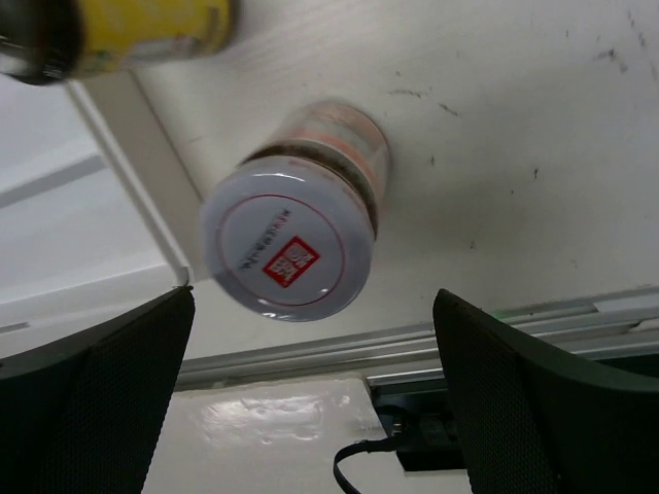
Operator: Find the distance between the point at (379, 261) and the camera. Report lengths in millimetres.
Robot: 245 millimetres
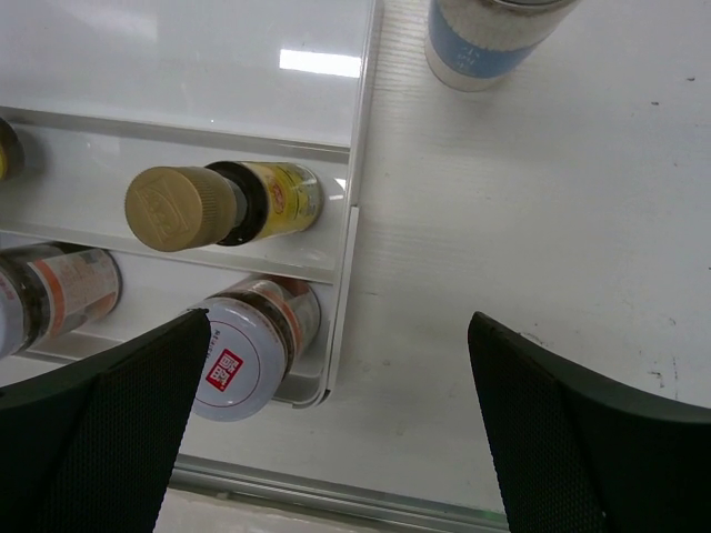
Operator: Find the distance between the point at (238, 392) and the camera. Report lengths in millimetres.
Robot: 212 millimetres
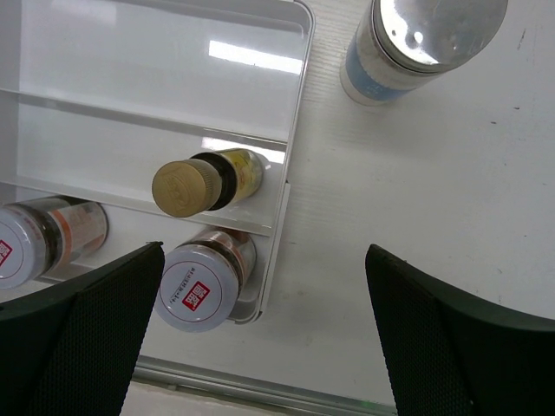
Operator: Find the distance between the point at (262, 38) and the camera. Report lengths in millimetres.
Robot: 293 millimetres
